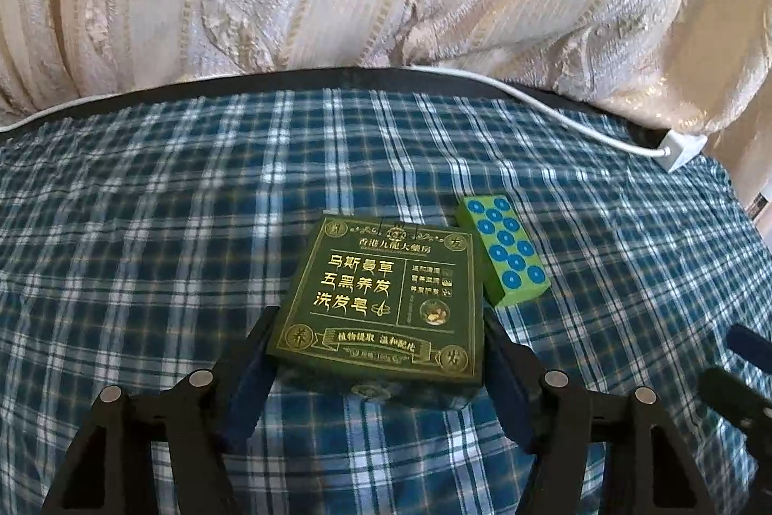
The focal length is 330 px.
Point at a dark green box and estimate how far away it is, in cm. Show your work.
Location: (380, 315)
Edges: (286, 300), (482, 322)
Size in the image = sqrt((482 - 286)**2 + (322 - 300)**2) = 197 px
True size ~ 6.3 cm
Depth = focal length * true size / size in the image = 330 * 6.3 / 197 = 10.6 cm
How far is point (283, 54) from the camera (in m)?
0.267
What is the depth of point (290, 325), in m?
0.097
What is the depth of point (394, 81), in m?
0.279
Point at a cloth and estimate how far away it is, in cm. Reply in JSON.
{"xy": [122, 246], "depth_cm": 14.2}
